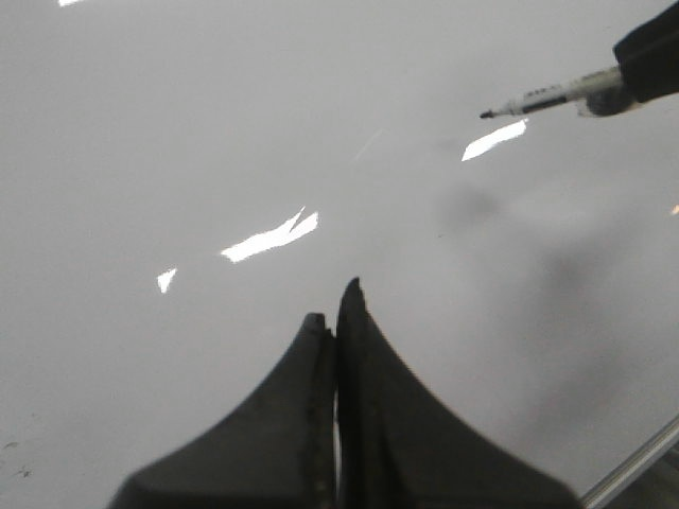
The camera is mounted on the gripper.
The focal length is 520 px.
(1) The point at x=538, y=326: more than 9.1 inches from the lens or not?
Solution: yes
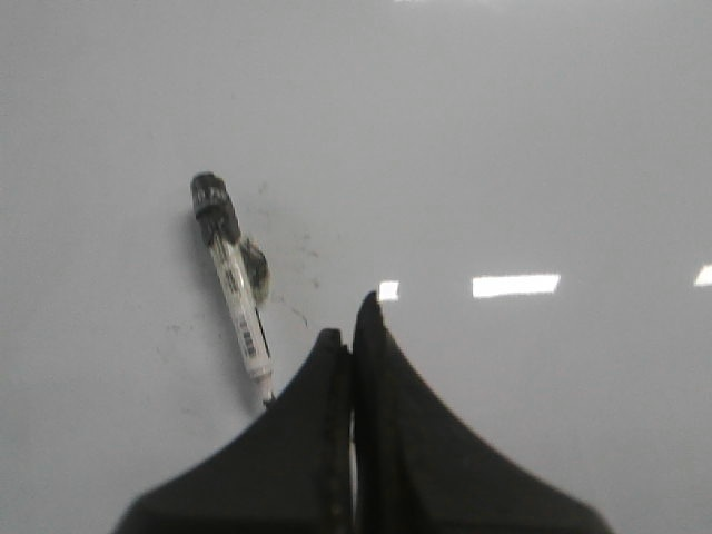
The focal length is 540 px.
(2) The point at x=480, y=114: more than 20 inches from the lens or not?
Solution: no
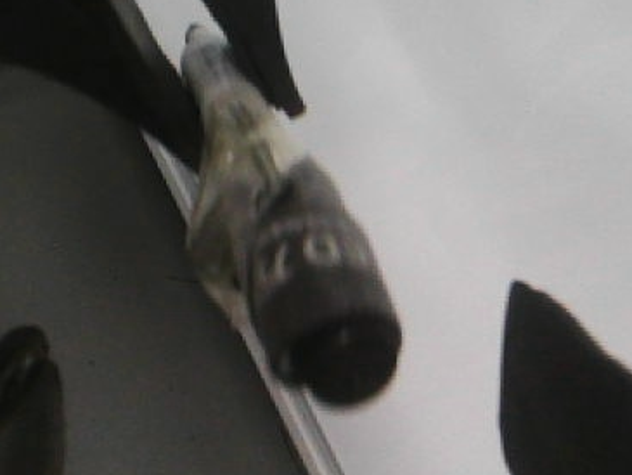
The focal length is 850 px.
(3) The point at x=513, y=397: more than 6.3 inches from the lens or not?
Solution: no
